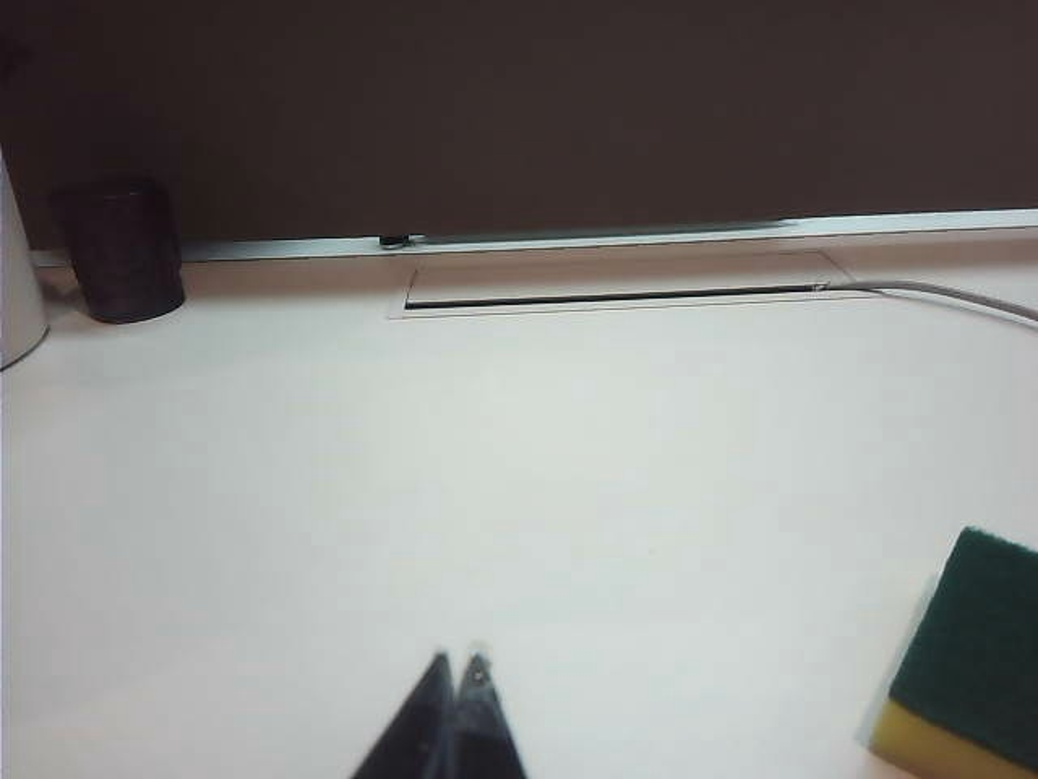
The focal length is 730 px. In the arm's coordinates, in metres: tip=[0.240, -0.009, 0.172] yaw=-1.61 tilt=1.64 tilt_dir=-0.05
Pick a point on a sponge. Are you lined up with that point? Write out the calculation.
Sponge: at (960, 671)
Spot straight below the gripper: below the image
Offset right in the image ≈ 0.151 m
Offset up in the image ≈ 0.115 m
Image right, in the arm's axes = (cos(yaw), sin(yaw)) = (cos(-1.61), sin(-1.61)) = (-0.039, -0.999)
Image up, in the arm's axes = (-sin(yaw), cos(yaw)) = (0.999, -0.039)
Move = offset right * image right + offset up * image up = 0.151 * (-0.039, -0.999) + 0.115 * (0.999, -0.039) = (0.109, -0.155) m
New position = tip + move = (0.240, -0.009) + (0.109, -0.155) = (0.349, -0.164) m
Length of the move = sqrt(0.109^2 + (-0.155)^2) = 0.189 m
Lined up (within 0.02 m)? 0.189 >= 0.02, so no
